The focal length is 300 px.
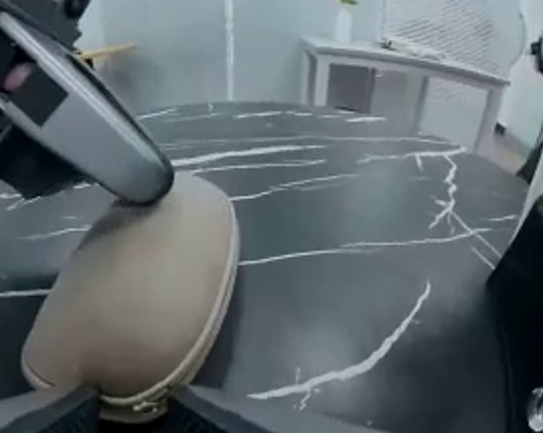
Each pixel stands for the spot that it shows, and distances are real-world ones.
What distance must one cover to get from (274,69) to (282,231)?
2.48 meters

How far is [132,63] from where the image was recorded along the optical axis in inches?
92.12

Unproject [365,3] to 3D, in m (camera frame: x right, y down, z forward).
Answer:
(0.795, -1.525, 2.159)

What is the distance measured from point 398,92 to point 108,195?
2.68 metres

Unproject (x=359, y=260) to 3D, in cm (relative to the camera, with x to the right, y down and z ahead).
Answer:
(6.3, 3.0, 22.9)

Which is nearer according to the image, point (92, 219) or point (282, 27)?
point (92, 219)

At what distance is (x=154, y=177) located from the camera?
120 millimetres

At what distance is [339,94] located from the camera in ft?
8.18

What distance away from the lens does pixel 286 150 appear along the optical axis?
38.1 cm

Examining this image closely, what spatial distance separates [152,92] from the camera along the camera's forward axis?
2480 millimetres

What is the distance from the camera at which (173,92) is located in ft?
8.17

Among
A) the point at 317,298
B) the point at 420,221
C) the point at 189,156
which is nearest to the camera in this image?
the point at 317,298

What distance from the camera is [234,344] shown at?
15.5 centimetres

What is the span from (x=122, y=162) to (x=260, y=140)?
0.30m

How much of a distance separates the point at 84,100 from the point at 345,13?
84.26 inches

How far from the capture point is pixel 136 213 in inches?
5.04

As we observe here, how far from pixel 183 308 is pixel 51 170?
113mm

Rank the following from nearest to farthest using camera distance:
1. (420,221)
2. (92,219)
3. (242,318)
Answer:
(242,318)
(92,219)
(420,221)

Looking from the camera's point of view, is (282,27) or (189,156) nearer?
(189,156)

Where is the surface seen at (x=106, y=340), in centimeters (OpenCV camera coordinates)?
(-6.2, 5.0, 10.1)

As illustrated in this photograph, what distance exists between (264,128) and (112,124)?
355 millimetres

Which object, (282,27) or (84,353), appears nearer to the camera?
(84,353)

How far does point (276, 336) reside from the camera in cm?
16.4
